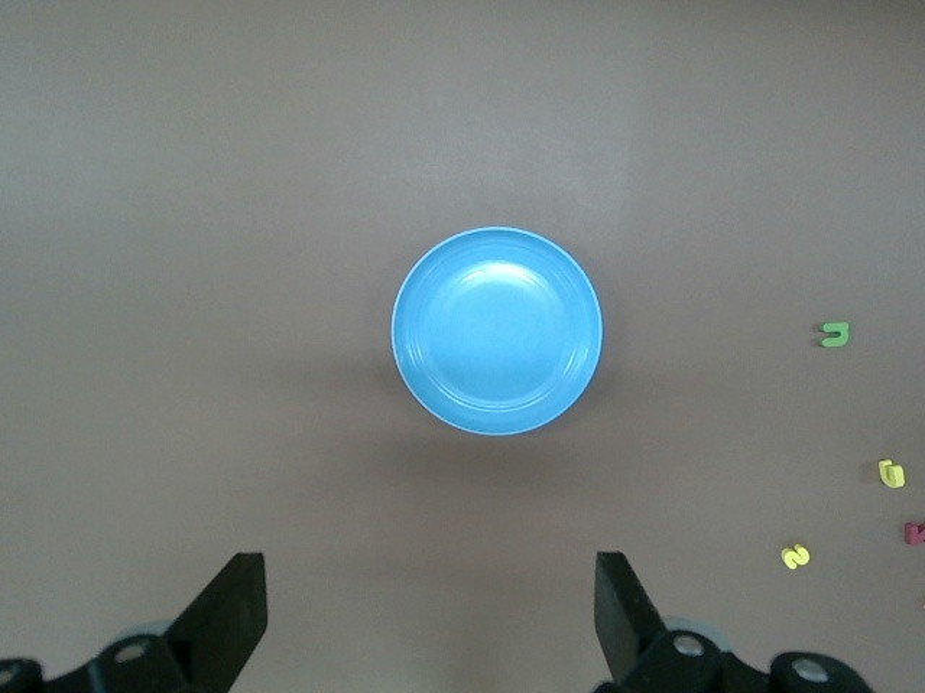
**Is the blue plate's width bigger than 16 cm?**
Yes.

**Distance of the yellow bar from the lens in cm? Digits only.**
54.7

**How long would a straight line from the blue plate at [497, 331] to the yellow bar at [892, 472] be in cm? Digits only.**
41.3

